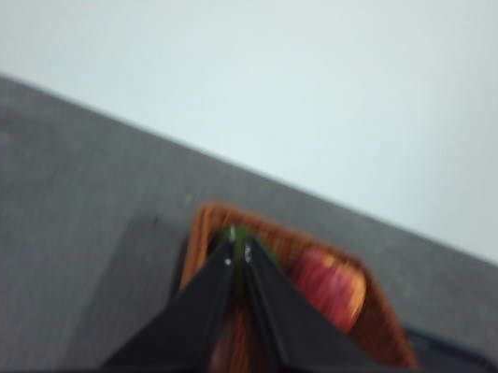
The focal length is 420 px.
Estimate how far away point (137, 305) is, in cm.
36.2
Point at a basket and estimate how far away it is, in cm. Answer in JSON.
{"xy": [203, 233], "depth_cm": 37.8}
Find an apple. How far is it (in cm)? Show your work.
Pixel: (329, 284)
Endpoints: (298, 258), (361, 308)
Size in pixels = √((361 − 298)² + (308 − 258)²) = 80 px
Real size ≈ 6.9 cm
Depth = focal length × real size ÷ size in pixels = 420 × 6.9 ÷ 80 = 36.2 cm
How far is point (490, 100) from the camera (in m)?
0.737
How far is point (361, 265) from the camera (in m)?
0.450
